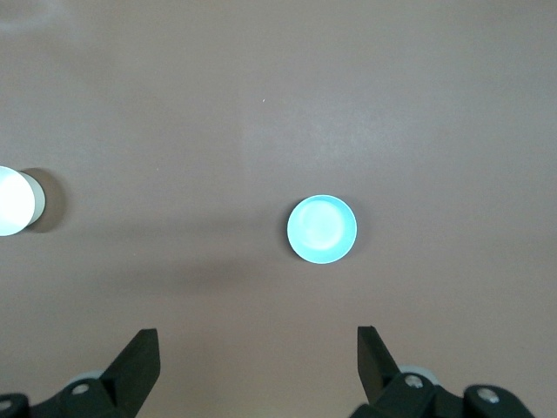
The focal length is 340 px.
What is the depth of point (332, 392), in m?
0.655
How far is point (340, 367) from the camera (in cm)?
64.9
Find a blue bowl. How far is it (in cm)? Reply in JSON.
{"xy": [322, 230], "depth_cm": 60.9}
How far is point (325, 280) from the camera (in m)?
0.630
